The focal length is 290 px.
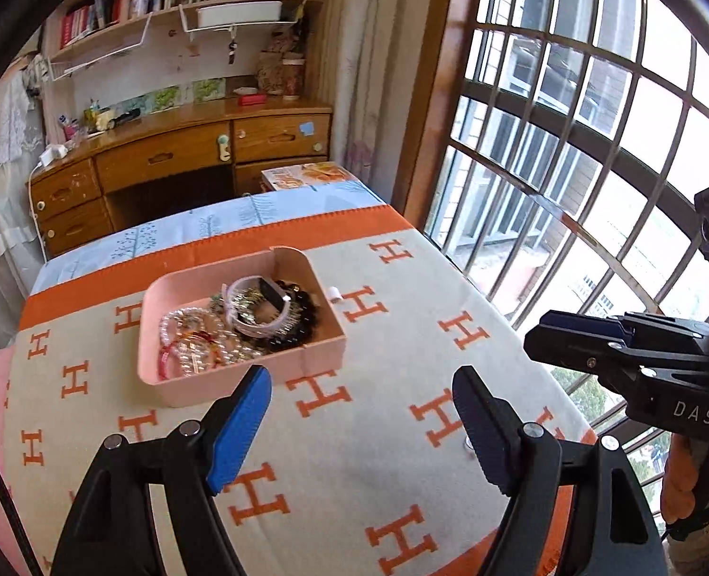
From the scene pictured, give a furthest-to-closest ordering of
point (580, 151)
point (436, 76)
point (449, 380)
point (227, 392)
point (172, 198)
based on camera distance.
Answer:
point (172, 198) > point (436, 76) > point (580, 151) > point (449, 380) > point (227, 392)

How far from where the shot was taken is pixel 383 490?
0.186 m

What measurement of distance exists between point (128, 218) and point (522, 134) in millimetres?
1348

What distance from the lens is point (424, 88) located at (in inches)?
26.30

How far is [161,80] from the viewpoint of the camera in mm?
859

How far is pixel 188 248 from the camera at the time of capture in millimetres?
362

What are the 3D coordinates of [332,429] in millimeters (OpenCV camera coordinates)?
(-18, 116, 220)

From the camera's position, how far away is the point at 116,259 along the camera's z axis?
1.093 feet

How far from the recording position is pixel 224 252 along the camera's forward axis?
0.361m

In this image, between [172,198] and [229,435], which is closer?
[229,435]

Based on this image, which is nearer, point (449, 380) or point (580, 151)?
point (449, 380)

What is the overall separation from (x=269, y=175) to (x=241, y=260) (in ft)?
1.896

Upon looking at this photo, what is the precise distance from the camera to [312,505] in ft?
0.565

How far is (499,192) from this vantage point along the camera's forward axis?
0.657m

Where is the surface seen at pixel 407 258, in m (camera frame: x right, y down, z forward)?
(0.072, -0.041, 0.392)

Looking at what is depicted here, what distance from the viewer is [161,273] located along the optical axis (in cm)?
32.2

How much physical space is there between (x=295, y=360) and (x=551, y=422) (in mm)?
266

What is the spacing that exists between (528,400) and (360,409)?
17.9 centimetres

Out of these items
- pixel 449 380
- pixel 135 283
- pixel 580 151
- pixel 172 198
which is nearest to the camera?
pixel 449 380

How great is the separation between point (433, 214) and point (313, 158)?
468mm

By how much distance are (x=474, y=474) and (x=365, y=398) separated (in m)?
0.121

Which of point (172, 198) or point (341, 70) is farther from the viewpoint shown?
point (172, 198)

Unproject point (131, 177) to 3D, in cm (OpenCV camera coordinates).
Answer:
(-74.6, -37.4, 71.0)
